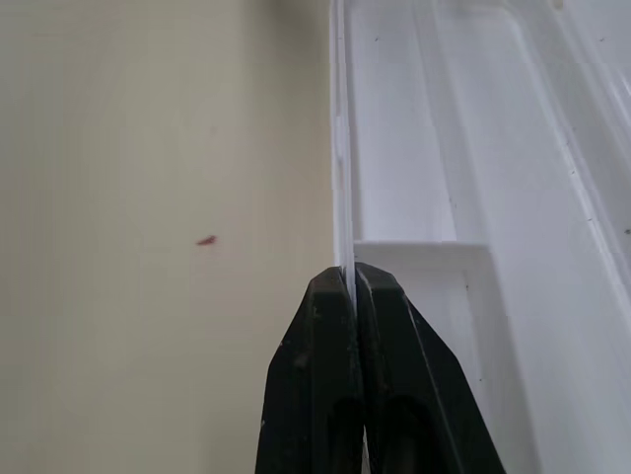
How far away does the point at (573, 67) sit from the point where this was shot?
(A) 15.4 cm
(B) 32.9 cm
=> (A) 15.4 cm
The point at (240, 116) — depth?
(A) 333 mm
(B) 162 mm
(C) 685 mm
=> (B) 162 mm
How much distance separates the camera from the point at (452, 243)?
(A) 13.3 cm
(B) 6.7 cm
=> (A) 13.3 cm
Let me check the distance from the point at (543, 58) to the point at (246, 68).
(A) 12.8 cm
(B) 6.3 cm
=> (A) 12.8 cm
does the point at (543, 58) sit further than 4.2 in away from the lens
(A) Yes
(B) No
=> (A) Yes
